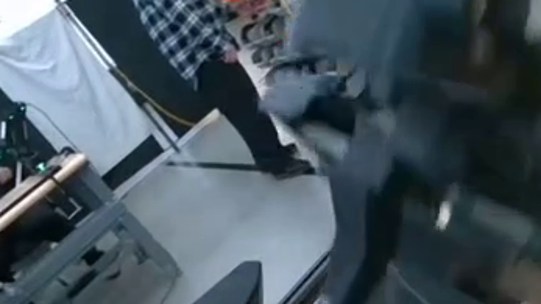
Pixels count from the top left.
Pixel (473, 265) and pixel (131, 296): which one is nearer to the camera? Pixel (473, 265) is nearer the lens.
the depth at pixel (445, 166)? (in cm) The camera is 14.8 centimetres from pixel (445, 166).
Does pixel (331, 35) sit beyond the 7 centimetres mark from the camera? Return a boolean. True
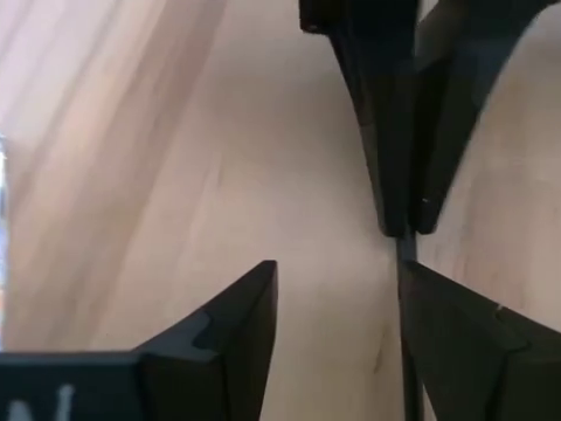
Pixel (156, 36) and pixel (226, 259): which one is nearer to the camera? Pixel (226, 259) is nearer the lens.
the depth at pixel (272, 360)? (in cm) The camera is 11.7 centimetres from pixel (272, 360).
Does pixel (92, 154) sit beyond the 40 centimetres mark from the camera? Return a boolean. False
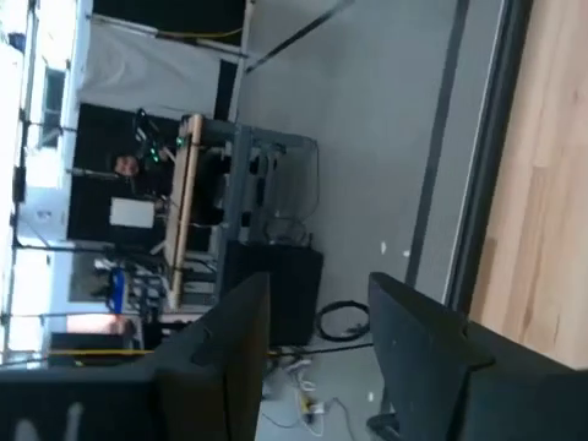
Pixel (180, 81) and pixel (301, 123): which one is nearer to the camera? Pixel (301, 123) is nearer the lens.
the depth at pixel (83, 154)? (in cm) The camera is 386.6 centimetres from pixel (83, 154).
Does pixel (288, 252) sit beyond the 200 centimetres mark from the camera? Return a boolean. True
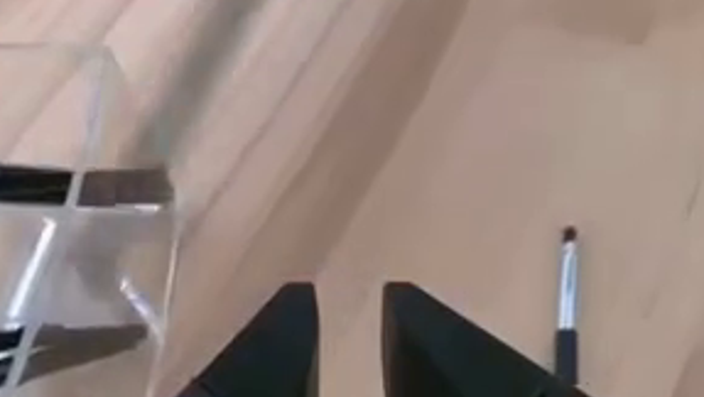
the depth at pixel (302, 64)? (in cm) The camera is 32.0 centimetres from pixel (302, 64).
Does pixel (401, 224) sit beyond the 47 centimetres mark from the camera? Return a boolean. False
